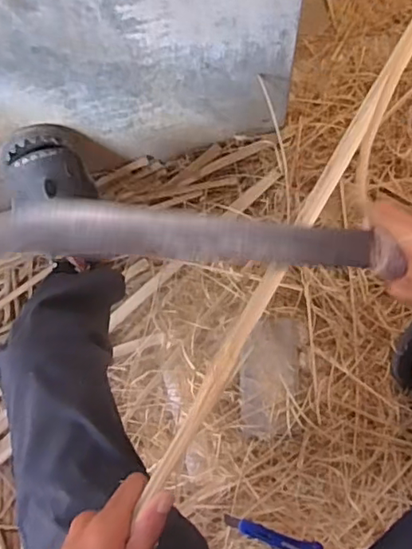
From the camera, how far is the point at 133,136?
1011 millimetres

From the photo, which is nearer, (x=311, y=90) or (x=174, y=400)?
(x=174, y=400)

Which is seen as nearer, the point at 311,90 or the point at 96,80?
the point at 96,80

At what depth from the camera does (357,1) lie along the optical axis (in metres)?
1.26

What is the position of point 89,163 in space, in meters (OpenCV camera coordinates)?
(-0.211, -0.202, 1.032)

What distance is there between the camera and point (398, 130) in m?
1.07

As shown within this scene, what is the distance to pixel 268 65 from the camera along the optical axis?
0.93m

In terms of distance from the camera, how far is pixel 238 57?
89.8 cm

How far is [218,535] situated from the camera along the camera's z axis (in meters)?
0.88

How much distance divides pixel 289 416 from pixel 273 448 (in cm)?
5.8

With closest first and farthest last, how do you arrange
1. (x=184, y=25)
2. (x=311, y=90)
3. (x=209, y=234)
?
(x=209, y=234) → (x=184, y=25) → (x=311, y=90)

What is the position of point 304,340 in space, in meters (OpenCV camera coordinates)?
(0.182, 0.121, 1.001)

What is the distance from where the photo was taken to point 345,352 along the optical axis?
3.178 feet

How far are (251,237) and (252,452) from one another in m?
0.58

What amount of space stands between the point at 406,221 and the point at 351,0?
105.4 centimetres

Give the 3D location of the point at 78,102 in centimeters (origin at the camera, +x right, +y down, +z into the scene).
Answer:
(-20.0, -27.0, 89.6)

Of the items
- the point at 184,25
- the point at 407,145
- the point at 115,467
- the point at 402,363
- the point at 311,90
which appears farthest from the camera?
the point at 311,90

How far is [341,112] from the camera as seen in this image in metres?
1.12

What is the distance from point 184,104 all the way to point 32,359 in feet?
1.94

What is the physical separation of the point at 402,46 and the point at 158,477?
378 millimetres

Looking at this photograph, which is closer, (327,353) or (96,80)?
(96,80)

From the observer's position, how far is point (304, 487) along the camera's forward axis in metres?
0.90

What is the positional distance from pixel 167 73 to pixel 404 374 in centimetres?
63.3
